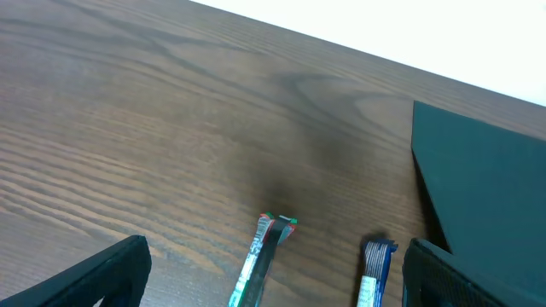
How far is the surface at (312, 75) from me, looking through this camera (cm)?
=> 39.3 centimetres
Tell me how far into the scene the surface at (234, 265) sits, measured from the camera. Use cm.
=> 27.4 centimetres
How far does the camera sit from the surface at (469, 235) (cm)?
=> 30.4 centimetres
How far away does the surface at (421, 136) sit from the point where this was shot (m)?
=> 0.373 metres
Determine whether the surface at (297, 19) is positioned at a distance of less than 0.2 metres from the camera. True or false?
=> false
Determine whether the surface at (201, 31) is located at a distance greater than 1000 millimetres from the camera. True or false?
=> false
